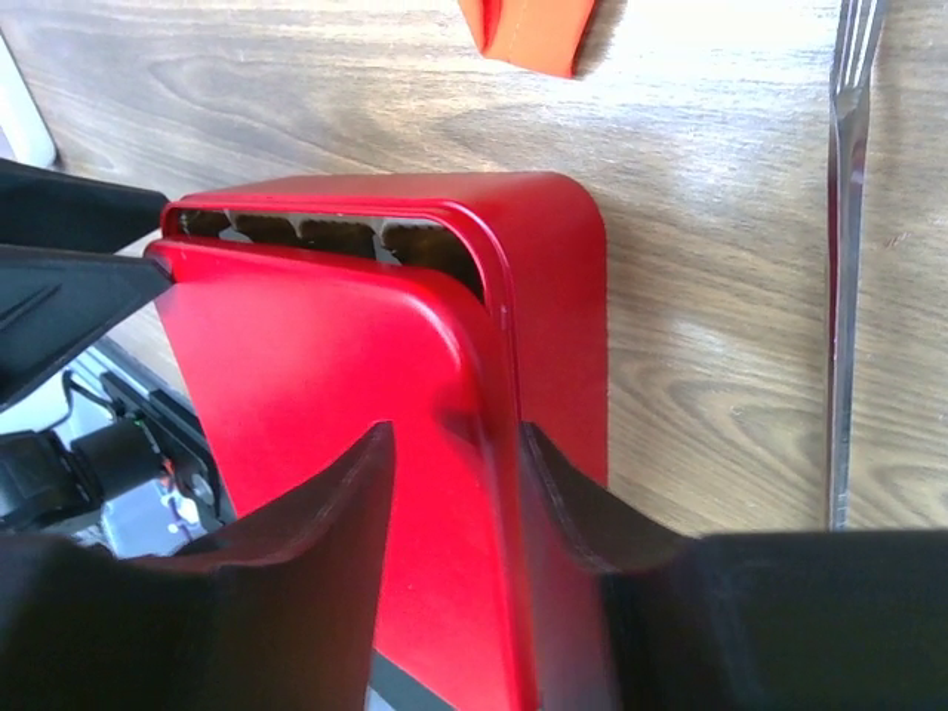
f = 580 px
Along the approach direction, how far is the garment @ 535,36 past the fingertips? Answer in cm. 9.6 cm ahead.
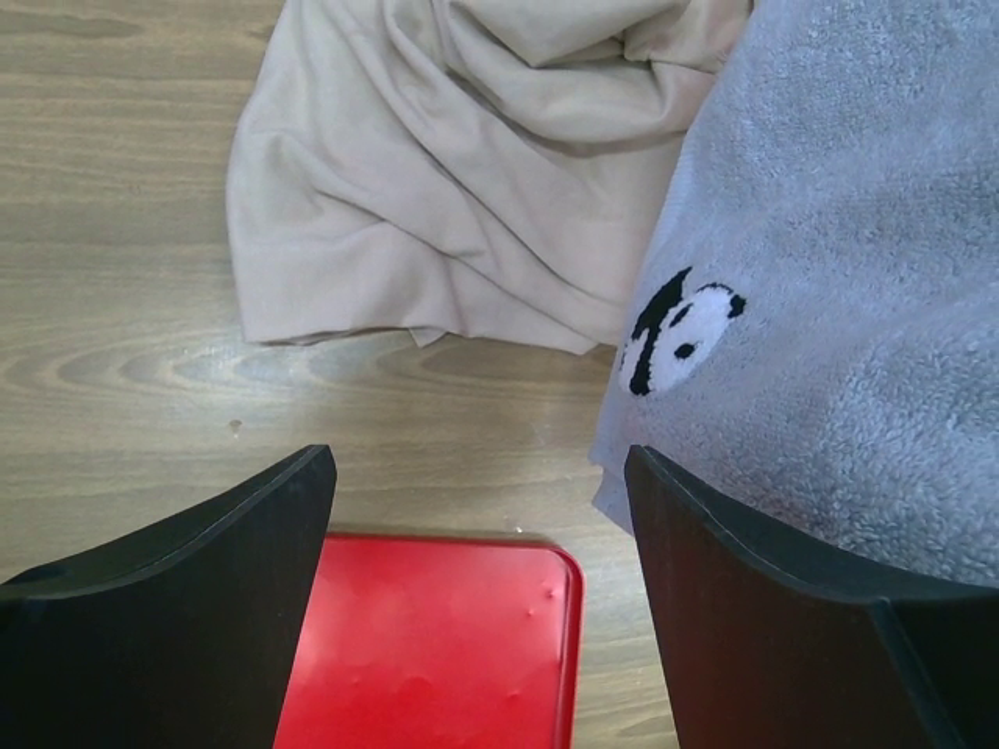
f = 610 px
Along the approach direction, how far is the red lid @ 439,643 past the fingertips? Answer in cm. 1.9 cm ahead.
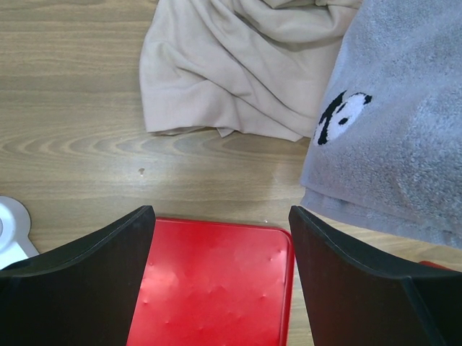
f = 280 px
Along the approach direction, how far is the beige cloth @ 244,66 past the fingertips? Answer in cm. 21.1 cm ahead.
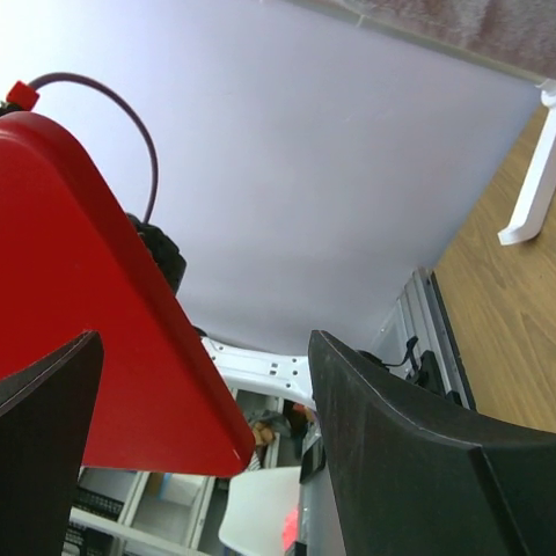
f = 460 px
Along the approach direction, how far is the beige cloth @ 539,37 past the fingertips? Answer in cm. 14.9 cm ahead.
